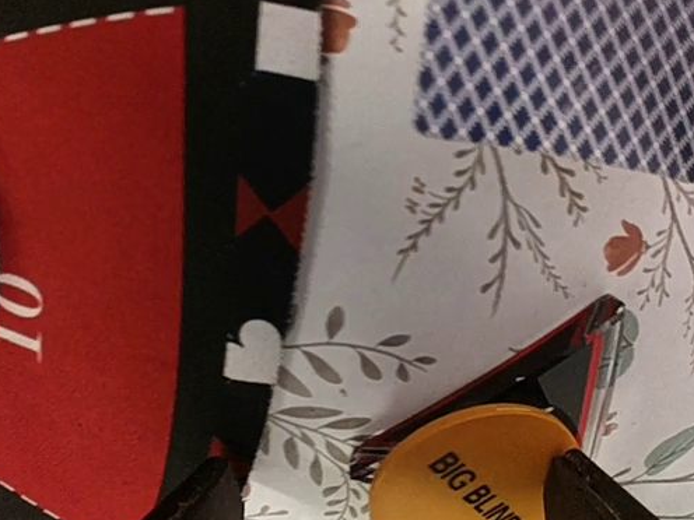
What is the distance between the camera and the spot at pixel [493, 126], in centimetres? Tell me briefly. Seen from the camera, the spot at pixel [493, 126] lies at a depth of 6.0 centimetres.
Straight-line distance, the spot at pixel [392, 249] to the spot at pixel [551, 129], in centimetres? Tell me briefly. The distance from the spot at pixel [392, 249] to the spot at pixel [551, 129] is 3.7 centimetres.
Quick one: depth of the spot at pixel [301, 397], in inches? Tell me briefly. The camera is separated from the spot at pixel [301, 397] by 3.8 inches.
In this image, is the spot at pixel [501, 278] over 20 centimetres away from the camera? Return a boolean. False
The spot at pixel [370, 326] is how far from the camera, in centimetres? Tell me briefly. In camera coordinates, the spot at pixel [370, 326] has a depth of 9.2 centimetres.
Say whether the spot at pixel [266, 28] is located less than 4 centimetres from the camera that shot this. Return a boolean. False
